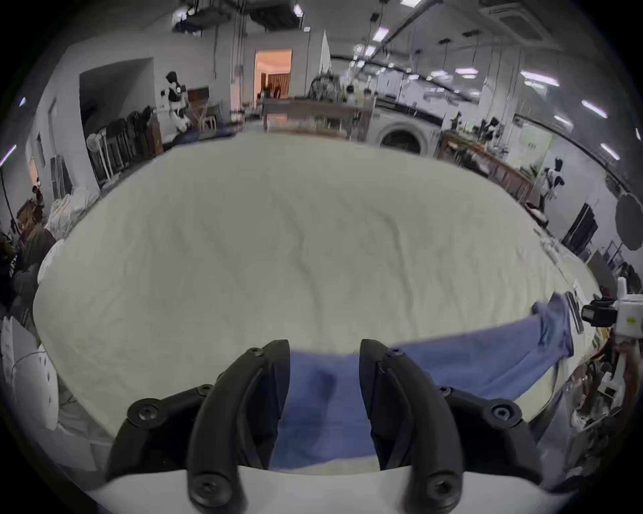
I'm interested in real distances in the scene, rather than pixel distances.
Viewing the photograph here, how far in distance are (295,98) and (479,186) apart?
57.66 inches

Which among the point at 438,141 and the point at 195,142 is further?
the point at 438,141

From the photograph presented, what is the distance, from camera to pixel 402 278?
0.907 feet

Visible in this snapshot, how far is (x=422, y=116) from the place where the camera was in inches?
41.58

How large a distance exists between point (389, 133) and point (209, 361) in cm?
163.8

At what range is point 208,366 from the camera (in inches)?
6.35

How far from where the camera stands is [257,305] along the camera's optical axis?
0.22m

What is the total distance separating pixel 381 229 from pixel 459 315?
208mm

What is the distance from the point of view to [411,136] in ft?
3.98

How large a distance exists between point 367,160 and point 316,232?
485 mm

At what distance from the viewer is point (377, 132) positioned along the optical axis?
3.987ft

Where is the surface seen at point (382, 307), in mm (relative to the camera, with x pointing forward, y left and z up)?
(241, -82, -67)

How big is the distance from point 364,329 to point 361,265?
102mm

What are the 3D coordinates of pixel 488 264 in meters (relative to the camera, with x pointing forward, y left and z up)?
(0.325, -0.376, -0.016)

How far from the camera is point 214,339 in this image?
18.2 cm

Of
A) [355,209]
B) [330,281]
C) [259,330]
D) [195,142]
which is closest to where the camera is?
[259,330]

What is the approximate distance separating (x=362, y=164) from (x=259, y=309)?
578 millimetres

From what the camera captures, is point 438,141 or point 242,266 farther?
point 438,141

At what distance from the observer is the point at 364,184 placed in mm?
472

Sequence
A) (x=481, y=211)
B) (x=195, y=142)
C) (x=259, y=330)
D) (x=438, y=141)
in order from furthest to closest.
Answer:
1. (x=438, y=141)
2. (x=195, y=142)
3. (x=481, y=211)
4. (x=259, y=330)

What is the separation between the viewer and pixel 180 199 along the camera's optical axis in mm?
340

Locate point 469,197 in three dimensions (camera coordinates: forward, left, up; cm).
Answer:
(56.7, -56.4, 23.2)

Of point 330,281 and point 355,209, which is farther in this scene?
point 355,209
